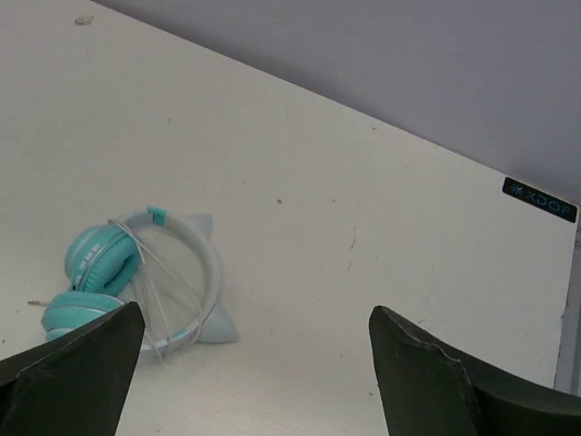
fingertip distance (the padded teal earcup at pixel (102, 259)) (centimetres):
32.5
